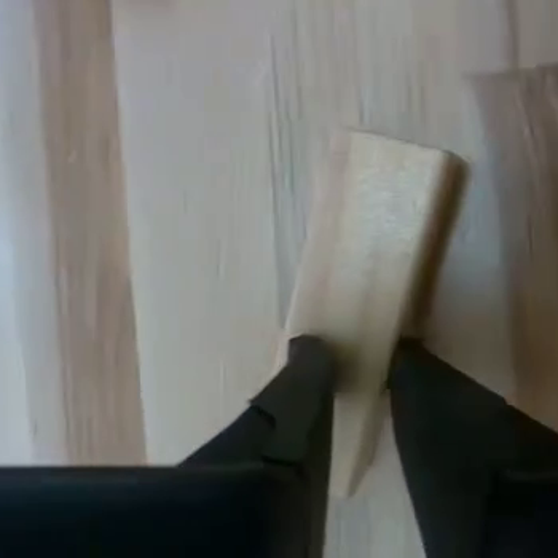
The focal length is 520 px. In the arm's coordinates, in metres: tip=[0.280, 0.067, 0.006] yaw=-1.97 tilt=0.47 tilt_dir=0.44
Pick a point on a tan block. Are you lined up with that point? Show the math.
Tan block: at (372, 287)
Where the gripper would land: (358, 366)
Offset right in the image ≈ 0.005 m
Offset up in the image ≈ 0.017 m
Image right, in the arm's axes = (cos(yaw), sin(yaw)) = (cos(-1.97), sin(-1.97)) = (-0.389, -0.921)
Image up, in the arm's axes = (-sin(yaw), cos(yaw)) = (0.921, -0.389)
Move = offset right × image right + offset up × image up = 0.005 × (-0.389, -0.921) + 0.017 × (0.921, -0.389) = (0.014, -0.011) m
New position = tip + move = (0.280, 0.067) + (0.014, -0.011) = (0.294, 0.056) m
Distance to move = √(0.014² + (-0.011)²) = 0.018 m
Lined up (within 0.02 m)? 0.018 < 0.02, so yes
